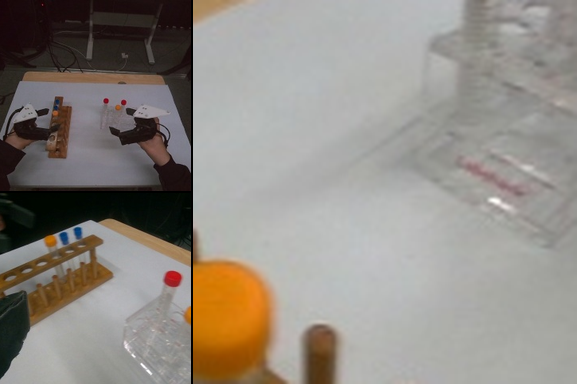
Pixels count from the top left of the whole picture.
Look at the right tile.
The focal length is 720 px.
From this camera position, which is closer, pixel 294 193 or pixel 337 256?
pixel 337 256

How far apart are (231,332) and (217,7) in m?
0.43

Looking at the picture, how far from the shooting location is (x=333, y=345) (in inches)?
7.42

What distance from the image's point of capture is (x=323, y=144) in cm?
37.3

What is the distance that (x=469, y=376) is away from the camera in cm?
27.0

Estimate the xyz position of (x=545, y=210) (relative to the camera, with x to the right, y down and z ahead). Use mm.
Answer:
(70, 8, 316)

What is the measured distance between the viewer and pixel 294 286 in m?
0.30

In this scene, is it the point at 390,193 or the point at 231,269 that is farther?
the point at 390,193

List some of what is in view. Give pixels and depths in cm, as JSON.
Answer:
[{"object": "orange-capped tube", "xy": [214, 342], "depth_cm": 12.6}]

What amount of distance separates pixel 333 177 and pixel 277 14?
16.9cm

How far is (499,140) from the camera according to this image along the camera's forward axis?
0.32 metres

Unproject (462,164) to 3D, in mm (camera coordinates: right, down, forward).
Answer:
(36, -13, 337)

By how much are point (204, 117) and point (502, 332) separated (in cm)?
20.0

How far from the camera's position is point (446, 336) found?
0.929ft

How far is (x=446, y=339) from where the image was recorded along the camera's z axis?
0.28m

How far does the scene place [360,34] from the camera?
0.46 meters

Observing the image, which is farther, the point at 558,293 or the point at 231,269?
the point at 558,293

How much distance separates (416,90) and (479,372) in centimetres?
19.0
